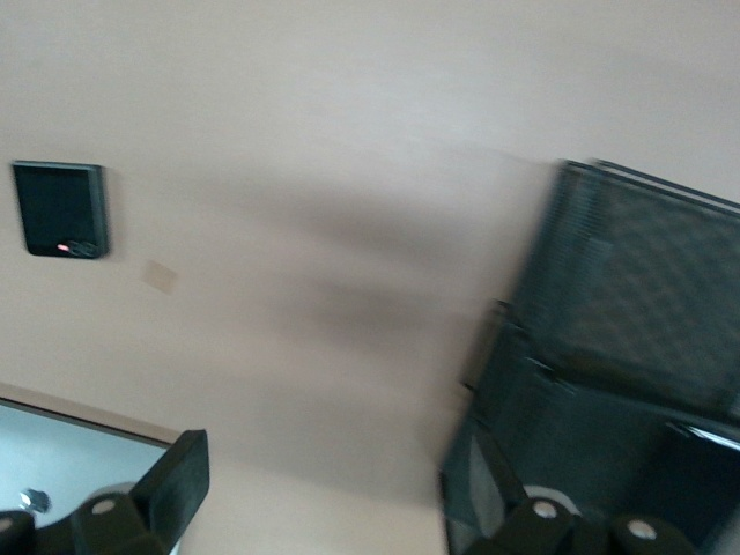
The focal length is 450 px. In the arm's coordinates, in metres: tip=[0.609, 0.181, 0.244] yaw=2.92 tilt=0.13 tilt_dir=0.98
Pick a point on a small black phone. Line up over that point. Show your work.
Small black phone: pixel (60, 195)
Where the gripper would land: (370, 279)
Gap right in the image ~ -0.274 m
Gap up in the image ~ 0.079 m
Image right, in the arm's axes = (cos(yaw), sin(yaw)) = (cos(2.92), sin(2.92)) = (-0.976, 0.220)
Image up, in the arm's axes = (-sin(yaw), cos(yaw)) = (-0.220, -0.976)
Move = gap right * image right + gap up * image up = -0.274 * (-0.976, 0.220) + 0.079 * (-0.220, -0.976) = (0.250, -0.137) m
Goal = tip + move = (0.609, 0.181) + (0.250, -0.137) = (0.859, 0.044) m
Distance to move = sqrt(0.250**2 + (-0.137)**2) = 0.285 m
Lined up to begin with (within 0.02 m)? 0.285 >= 0.02, so no
